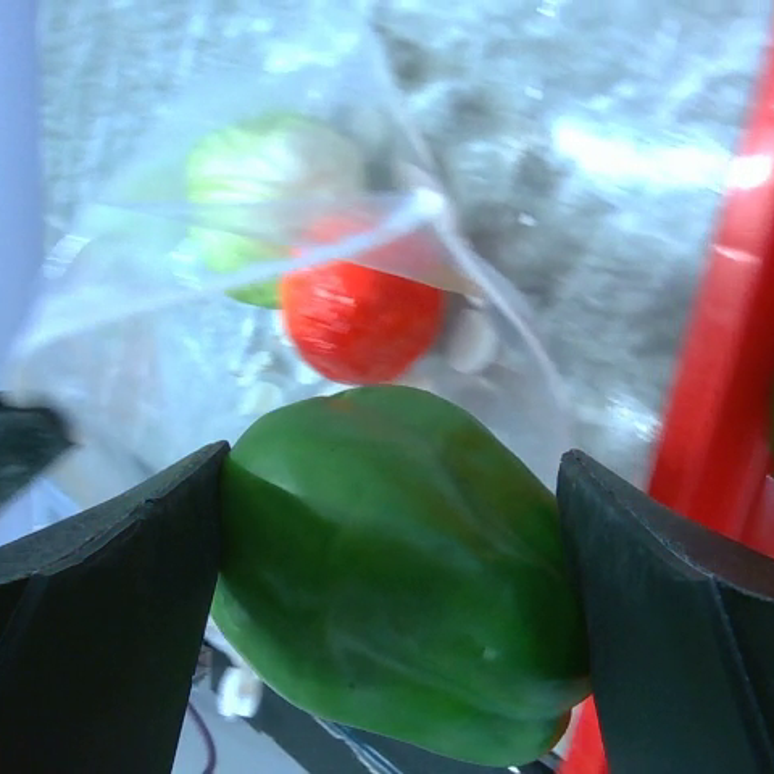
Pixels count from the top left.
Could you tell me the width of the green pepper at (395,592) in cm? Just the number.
6.8
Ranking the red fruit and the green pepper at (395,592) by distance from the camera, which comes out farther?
red fruit
